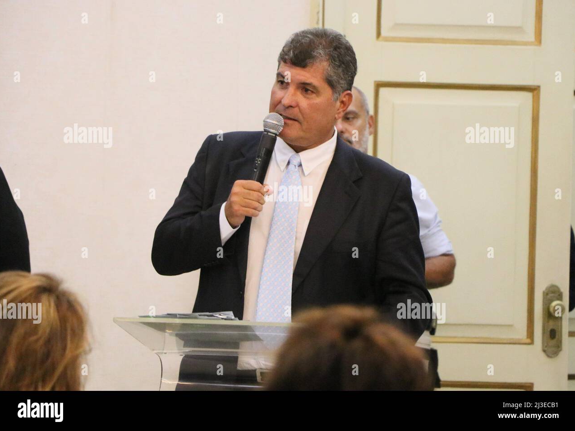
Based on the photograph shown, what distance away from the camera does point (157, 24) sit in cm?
774

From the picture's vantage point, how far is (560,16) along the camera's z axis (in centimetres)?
757

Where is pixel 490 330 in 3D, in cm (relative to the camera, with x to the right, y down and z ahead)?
(101, 58, 755)

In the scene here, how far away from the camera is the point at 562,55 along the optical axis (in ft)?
24.8

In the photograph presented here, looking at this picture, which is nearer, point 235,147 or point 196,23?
point 235,147

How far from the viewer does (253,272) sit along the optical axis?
485cm

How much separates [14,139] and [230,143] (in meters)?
2.78

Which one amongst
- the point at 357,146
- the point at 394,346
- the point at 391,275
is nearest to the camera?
the point at 394,346

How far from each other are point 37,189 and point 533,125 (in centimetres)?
256

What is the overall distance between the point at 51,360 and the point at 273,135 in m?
1.89

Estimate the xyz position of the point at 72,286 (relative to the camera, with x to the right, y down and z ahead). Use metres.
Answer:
(-1.11, 0.36, 7.79)

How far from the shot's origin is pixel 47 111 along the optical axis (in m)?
7.77

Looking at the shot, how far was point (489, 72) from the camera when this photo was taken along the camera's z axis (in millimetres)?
7582

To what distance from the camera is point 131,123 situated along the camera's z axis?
776 centimetres

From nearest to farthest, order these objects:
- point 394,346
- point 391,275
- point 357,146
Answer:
point 394,346 → point 391,275 → point 357,146

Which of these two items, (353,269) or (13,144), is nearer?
(353,269)

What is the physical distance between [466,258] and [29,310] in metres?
4.89

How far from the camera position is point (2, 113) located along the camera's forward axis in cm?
775

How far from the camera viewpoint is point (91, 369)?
773 centimetres

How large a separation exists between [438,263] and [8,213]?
219 cm

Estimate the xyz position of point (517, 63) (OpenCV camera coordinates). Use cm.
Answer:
(115, -76, 756)

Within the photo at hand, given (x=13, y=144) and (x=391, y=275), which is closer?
(x=391, y=275)

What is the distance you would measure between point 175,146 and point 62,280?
4.81m
